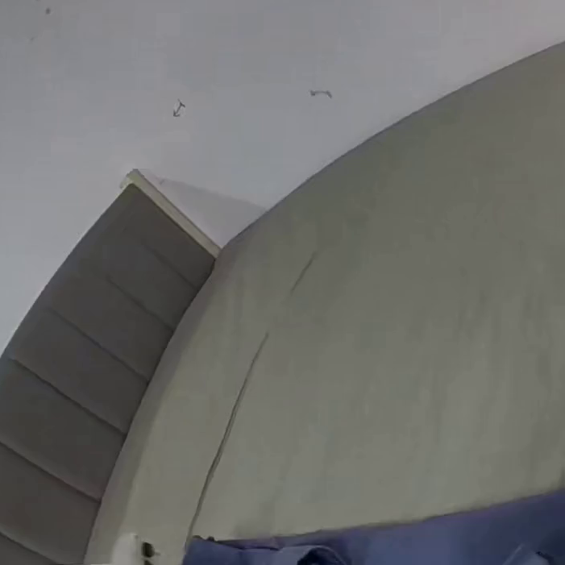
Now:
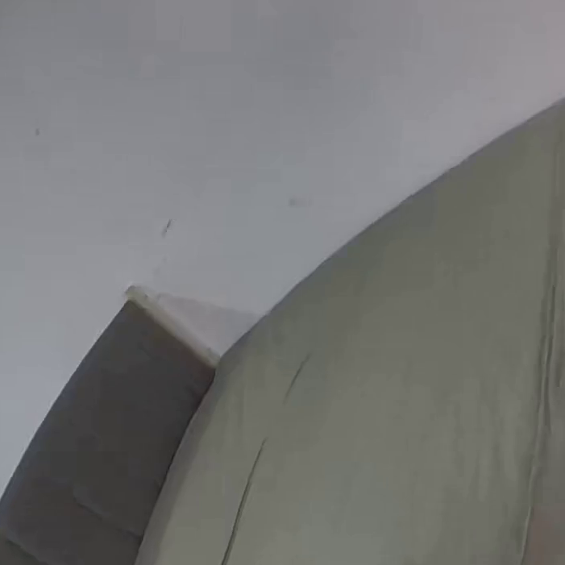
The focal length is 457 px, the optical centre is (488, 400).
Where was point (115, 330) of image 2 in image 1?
[112, 215]
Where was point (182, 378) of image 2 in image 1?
[179, 267]
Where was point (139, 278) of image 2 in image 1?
[142, 162]
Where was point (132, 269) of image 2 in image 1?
[134, 153]
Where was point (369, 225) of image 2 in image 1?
[395, 123]
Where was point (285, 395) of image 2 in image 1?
[292, 288]
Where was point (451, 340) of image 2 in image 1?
[492, 241]
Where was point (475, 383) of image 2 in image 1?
[521, 287]
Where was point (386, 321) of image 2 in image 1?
[414, 217]
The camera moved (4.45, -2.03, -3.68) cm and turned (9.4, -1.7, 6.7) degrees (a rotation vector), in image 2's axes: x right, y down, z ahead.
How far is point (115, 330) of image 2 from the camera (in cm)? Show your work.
Match in image 1: (112, 215)
Lens distortion: too large to triangulate
Estimated depth ≈ 99.4 cm
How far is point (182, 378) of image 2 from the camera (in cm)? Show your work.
Match in image 1: (179, 267)
Lens distortion: too large to triangulate
Estimated depth ≈ 114.7 cm
